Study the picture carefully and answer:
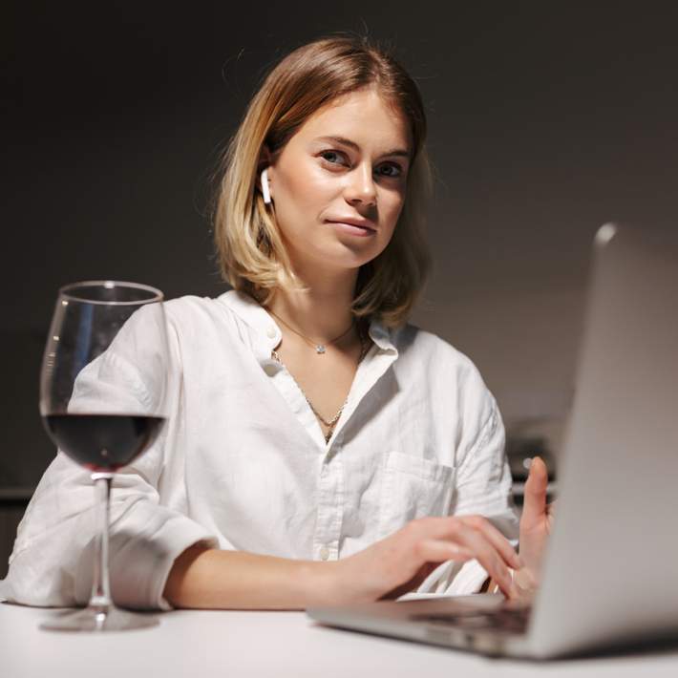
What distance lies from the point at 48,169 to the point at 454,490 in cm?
327

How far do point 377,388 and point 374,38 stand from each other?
8.92ft

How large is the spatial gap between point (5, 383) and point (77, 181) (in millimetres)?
935

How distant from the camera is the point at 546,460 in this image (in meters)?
3.52

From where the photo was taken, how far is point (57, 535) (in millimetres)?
1074

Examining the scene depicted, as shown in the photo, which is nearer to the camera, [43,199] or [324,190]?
[324,190]

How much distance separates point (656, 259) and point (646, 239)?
0.7 inches

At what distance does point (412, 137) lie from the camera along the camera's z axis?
1.67m

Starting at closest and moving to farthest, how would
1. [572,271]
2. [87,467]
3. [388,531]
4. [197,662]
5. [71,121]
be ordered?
[197,662] < [87,467] < [388,531] < [572,271] < [71,121]

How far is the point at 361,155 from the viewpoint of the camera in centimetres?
151

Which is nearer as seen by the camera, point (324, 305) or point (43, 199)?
point (324, 305)

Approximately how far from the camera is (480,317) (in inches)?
147

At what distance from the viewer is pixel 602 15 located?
3760 mm

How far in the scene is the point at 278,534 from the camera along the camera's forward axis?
4.63ft

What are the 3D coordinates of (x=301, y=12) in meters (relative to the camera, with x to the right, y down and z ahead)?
(-0.16, -1.36, 4.09)

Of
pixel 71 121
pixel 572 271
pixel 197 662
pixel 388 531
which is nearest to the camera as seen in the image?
pixel 197 662

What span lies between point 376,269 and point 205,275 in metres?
2.43

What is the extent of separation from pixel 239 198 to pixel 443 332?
2210 mm

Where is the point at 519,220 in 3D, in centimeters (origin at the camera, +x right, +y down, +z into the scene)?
(70, -46, 377)

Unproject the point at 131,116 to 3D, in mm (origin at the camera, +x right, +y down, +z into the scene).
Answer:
(-915, -982, 4305)

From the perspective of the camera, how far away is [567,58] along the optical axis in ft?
12.5

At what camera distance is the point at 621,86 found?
12.3ft

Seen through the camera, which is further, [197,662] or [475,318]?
[475,318]
